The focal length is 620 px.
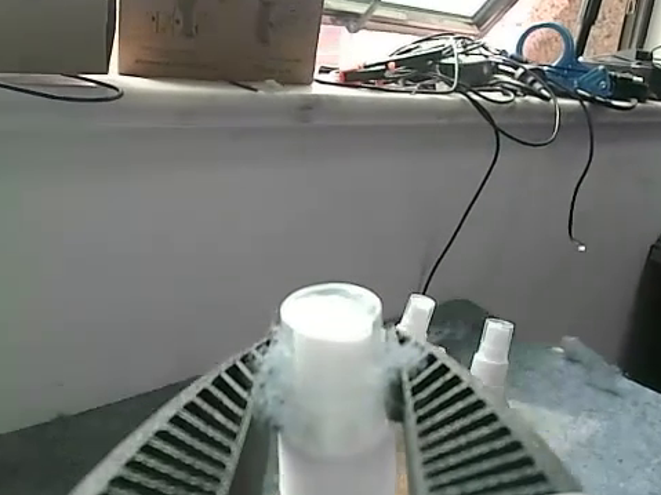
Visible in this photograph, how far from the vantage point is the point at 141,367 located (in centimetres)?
53.2

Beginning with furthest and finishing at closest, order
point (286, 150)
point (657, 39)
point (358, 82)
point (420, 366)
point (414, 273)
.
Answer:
1. point (657, 39)
2. point (414, 273)
3. point (358, 82)
4. point (286, 150)
5. point (420, 366)

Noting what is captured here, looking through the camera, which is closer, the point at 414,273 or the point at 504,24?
the point at 414,273

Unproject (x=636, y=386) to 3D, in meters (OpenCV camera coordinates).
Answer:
(0.315, 0.143, 0.644)

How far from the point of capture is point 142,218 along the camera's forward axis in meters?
0.496

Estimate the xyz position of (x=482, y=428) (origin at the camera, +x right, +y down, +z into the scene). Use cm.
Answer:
(2.4, 2.8, 9.8)

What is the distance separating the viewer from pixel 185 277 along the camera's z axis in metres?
0.537

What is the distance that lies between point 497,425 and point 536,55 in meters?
0.959

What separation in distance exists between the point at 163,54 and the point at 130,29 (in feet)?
0.100

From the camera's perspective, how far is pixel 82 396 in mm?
504

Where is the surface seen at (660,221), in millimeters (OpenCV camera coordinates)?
(621, -49, 1182)

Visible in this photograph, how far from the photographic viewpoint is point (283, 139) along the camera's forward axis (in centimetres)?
56.5

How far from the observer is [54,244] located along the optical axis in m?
0.456

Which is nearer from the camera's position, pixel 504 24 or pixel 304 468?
pixel 304 468

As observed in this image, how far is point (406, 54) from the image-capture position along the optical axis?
0.750m

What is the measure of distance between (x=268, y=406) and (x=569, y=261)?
37.67 inches

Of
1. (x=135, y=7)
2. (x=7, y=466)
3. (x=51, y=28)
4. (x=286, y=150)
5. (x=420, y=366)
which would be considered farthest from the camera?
(x=286, y=150)

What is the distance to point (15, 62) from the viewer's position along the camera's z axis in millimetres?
412

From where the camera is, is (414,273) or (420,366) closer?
(420,366)

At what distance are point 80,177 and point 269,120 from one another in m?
0.164

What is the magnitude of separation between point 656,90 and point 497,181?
1.408 feet

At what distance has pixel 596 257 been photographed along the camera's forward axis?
3.434ft
